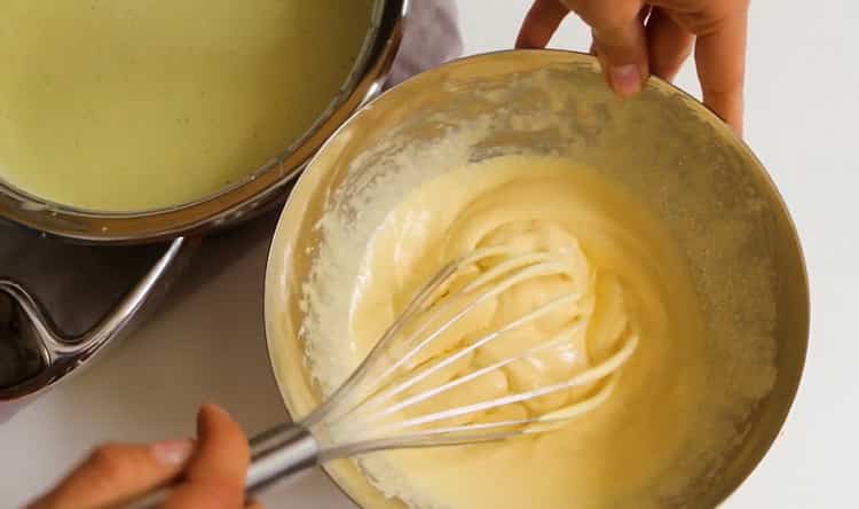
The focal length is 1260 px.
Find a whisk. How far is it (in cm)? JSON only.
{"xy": [424, 363], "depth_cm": 52.9}
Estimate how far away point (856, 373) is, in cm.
55.0
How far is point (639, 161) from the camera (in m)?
0.540
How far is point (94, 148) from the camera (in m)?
0.569
